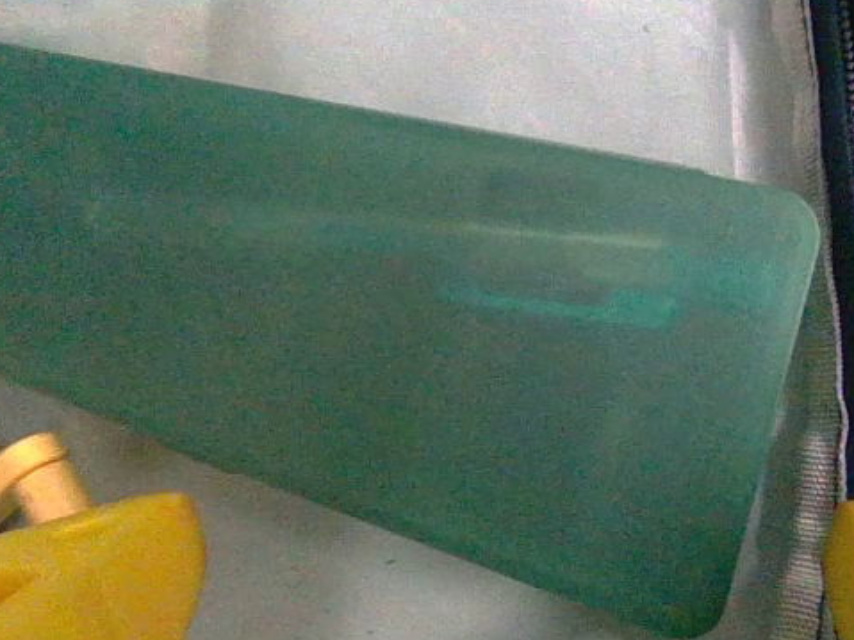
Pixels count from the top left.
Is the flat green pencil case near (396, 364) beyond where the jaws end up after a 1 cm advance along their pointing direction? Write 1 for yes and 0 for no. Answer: 1
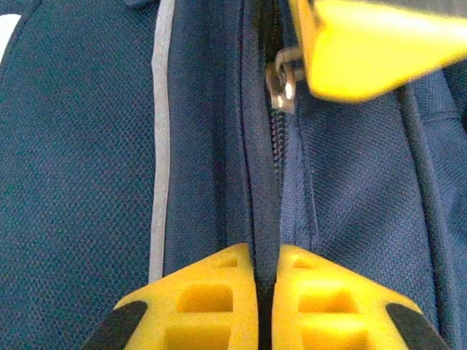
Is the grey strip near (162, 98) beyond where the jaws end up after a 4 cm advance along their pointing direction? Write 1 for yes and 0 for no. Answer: 1
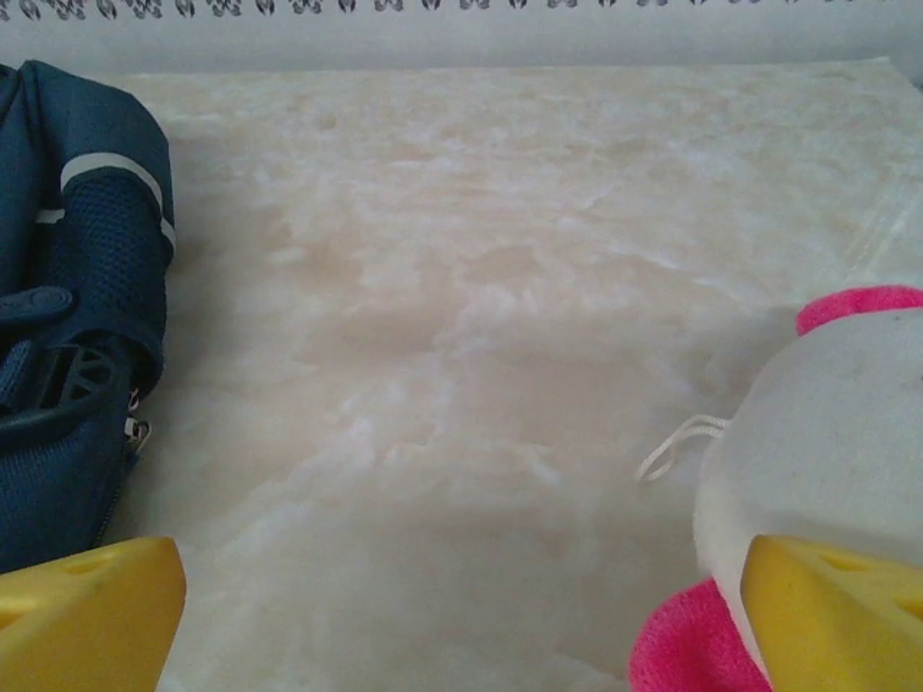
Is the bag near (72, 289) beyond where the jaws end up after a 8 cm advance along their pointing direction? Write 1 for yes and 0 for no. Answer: 1
